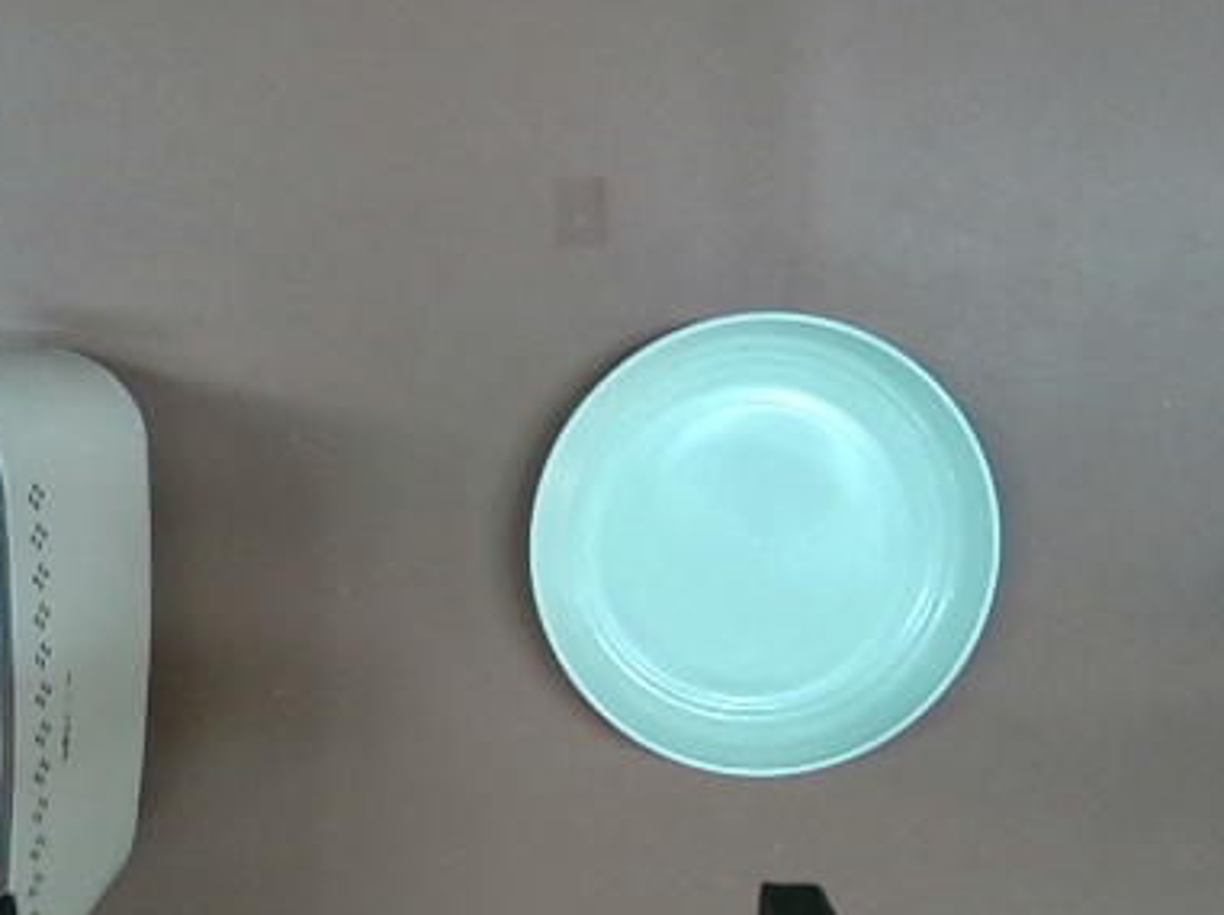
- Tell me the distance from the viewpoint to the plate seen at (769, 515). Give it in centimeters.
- The depth is 54.2 cm.
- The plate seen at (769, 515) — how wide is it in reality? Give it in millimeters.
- Probably around 199 mm.
